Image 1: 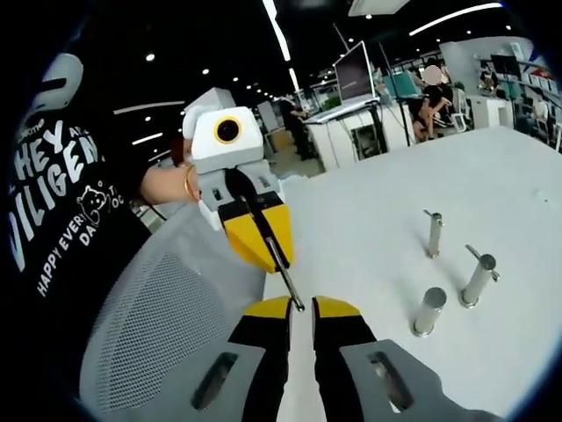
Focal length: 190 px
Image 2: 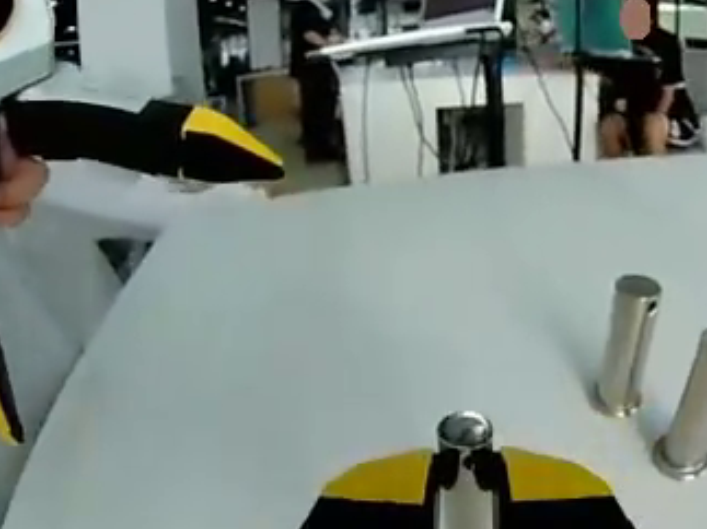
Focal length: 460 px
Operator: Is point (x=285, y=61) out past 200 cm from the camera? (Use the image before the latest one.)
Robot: Yes
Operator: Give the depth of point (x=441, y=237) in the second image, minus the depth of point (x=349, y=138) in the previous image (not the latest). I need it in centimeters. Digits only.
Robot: -146.4
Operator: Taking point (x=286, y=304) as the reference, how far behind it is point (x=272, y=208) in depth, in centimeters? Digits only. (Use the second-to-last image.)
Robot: 5.1
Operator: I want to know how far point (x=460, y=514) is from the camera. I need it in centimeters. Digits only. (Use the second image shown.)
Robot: 11.5
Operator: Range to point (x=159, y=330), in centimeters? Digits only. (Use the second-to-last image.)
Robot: 15.6
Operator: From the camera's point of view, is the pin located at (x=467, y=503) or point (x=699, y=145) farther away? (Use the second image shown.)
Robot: point (x=699, y=145)
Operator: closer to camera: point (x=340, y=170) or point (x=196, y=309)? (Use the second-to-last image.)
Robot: point (x=196, y=309)
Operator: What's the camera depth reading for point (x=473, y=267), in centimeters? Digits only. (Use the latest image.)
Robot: 32.1
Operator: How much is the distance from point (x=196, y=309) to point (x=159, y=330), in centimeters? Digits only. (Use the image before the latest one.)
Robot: 7.4
